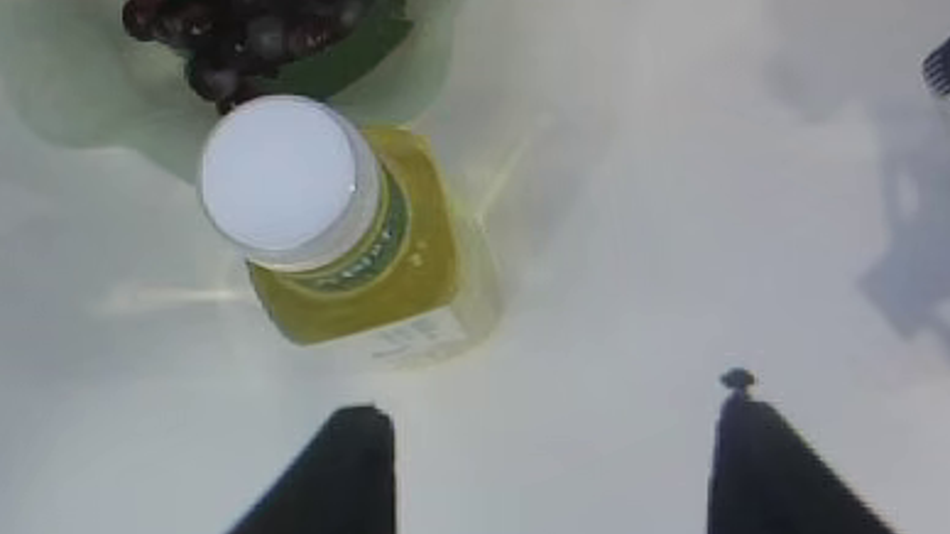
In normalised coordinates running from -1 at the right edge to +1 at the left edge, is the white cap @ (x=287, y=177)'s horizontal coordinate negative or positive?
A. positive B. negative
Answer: A. positive
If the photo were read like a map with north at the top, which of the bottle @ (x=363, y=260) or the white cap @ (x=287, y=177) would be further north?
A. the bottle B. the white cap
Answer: B. the white cap
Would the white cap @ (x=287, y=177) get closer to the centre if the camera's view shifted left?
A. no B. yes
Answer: B. yes
